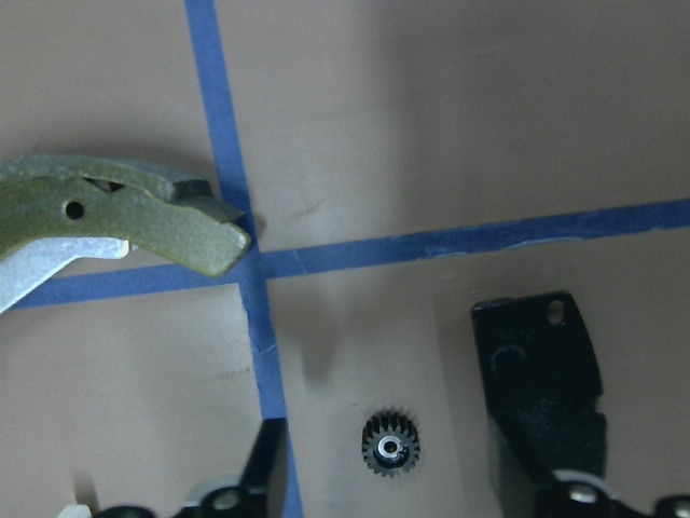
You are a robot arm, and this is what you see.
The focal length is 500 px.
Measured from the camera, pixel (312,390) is 192mm away.
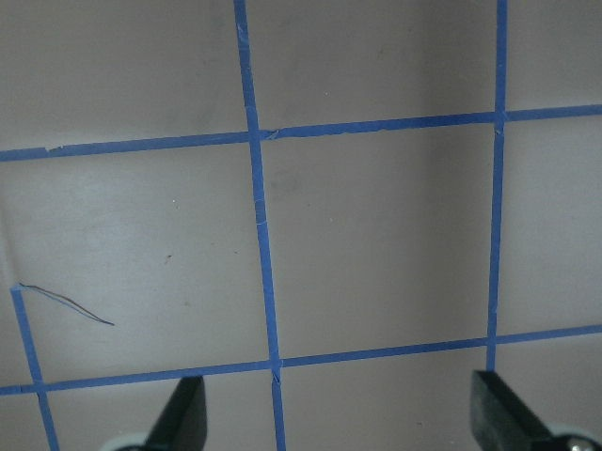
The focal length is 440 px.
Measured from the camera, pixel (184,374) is 464mm away.
